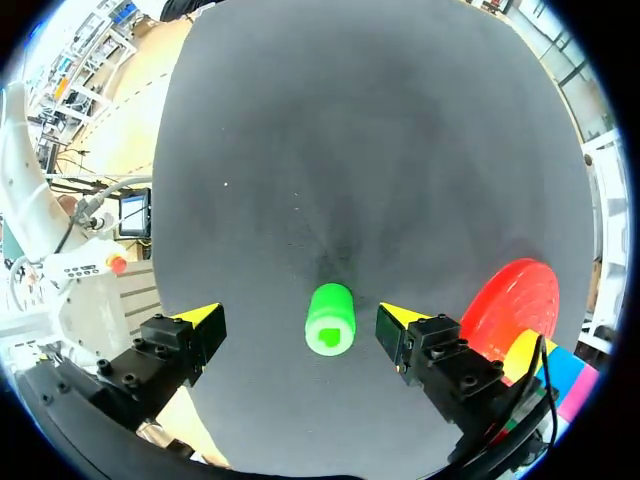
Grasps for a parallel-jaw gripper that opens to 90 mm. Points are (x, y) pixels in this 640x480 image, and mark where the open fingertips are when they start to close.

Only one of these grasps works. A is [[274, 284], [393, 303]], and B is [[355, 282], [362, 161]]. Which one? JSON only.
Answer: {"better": "A", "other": "misses"}

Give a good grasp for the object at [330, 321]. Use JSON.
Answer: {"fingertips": [[291, 306], [370, 315]]}

